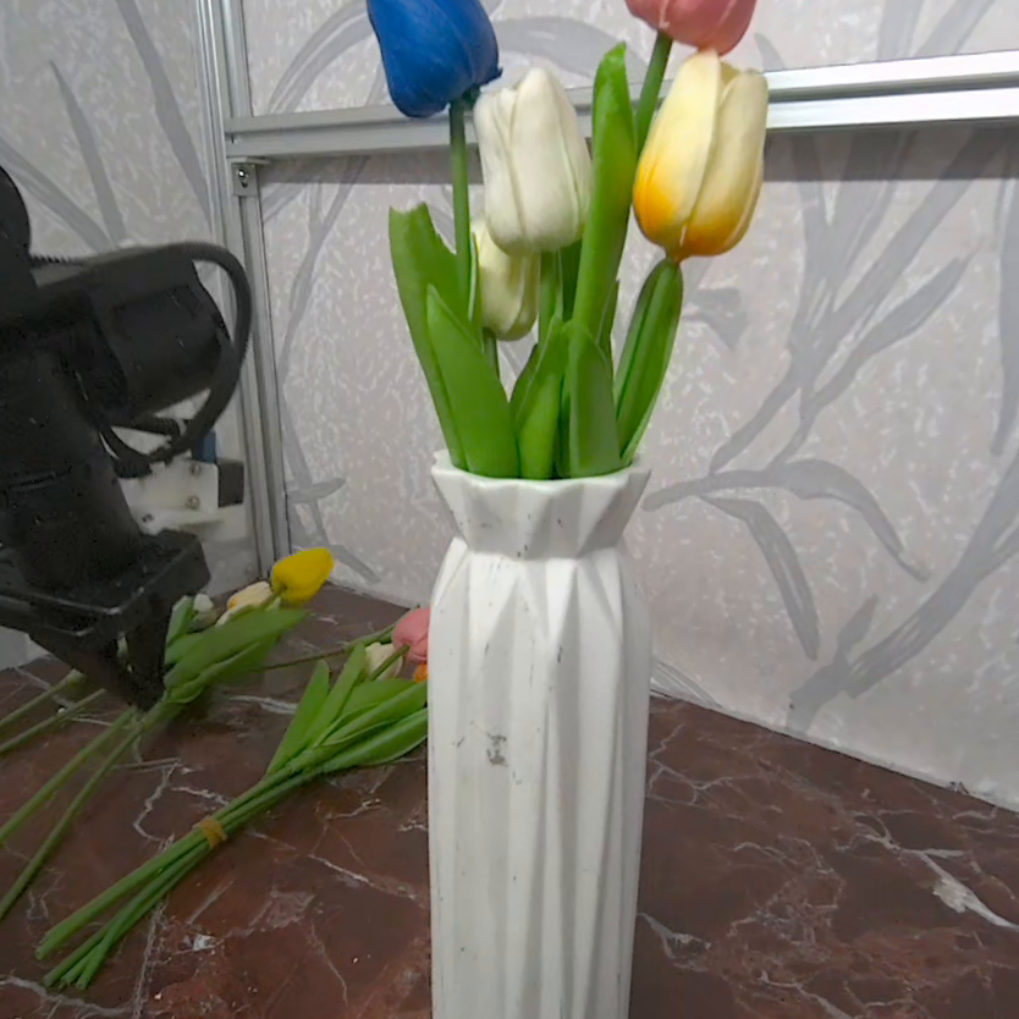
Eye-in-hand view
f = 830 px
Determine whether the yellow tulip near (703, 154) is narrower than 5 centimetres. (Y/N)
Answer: Y
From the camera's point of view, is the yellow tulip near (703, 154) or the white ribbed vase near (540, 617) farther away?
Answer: The white ribbed vase
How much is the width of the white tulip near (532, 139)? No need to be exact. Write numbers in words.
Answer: Three centimetres
